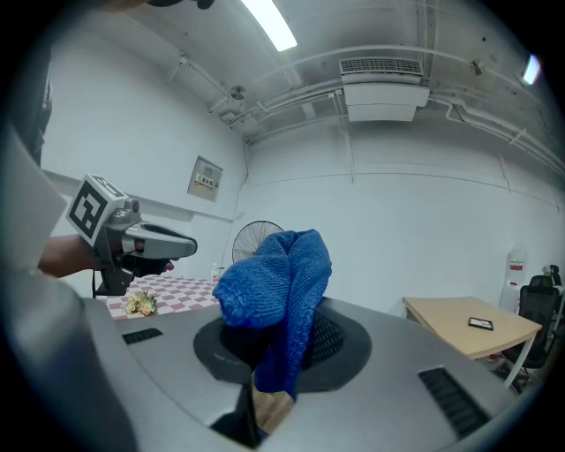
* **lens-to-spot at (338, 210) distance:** 154 cm
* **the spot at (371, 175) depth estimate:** 141 cm
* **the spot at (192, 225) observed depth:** 160 cm
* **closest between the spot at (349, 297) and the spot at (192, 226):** the spot at (349, 297)
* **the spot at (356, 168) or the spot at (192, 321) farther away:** the spot at (356, 168)
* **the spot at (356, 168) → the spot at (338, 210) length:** 61 cm
